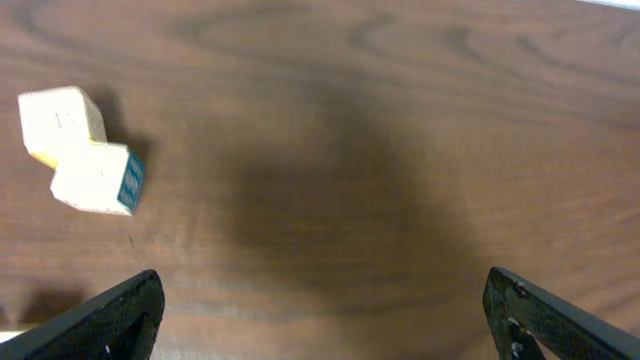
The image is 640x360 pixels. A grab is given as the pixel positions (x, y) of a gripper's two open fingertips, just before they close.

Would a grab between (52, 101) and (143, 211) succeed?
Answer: Yes

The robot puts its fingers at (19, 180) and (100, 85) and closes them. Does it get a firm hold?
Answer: Yes

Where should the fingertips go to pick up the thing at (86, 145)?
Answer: [[34, 184], [137, 139]]

